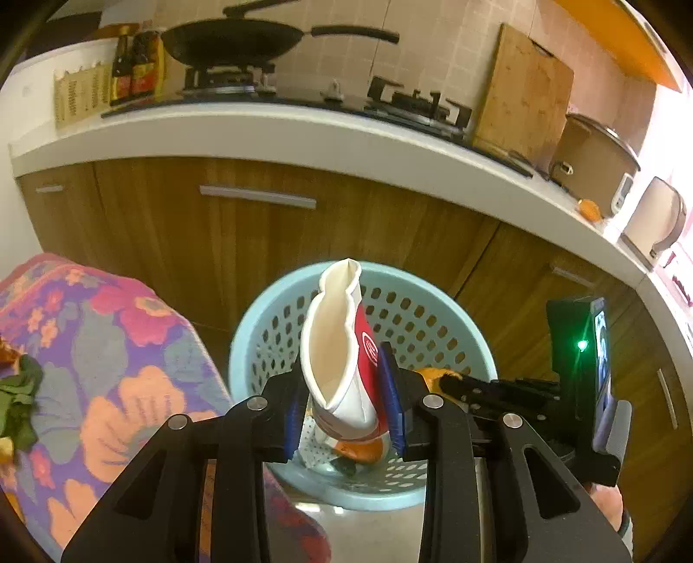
Prompt: depth of the surface at 396,409
A) 3.0 inches
B) 6.1 inches
Response: A

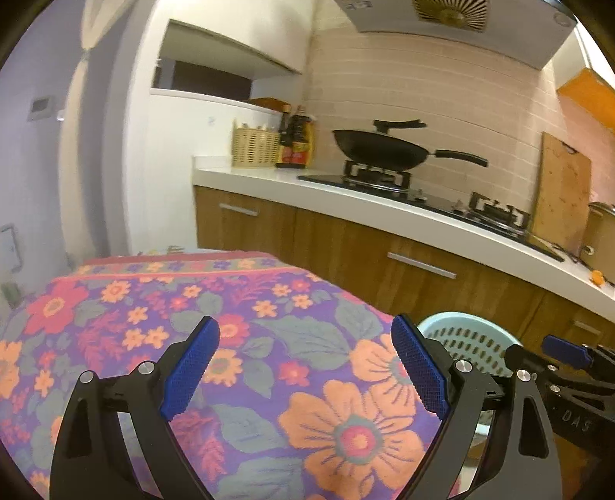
Prompt: depth of the surface at 247,89
A) 43.5 inches
B) 23.8 inches
C) 79.6 inches
D) 13.0 inches
Response: A

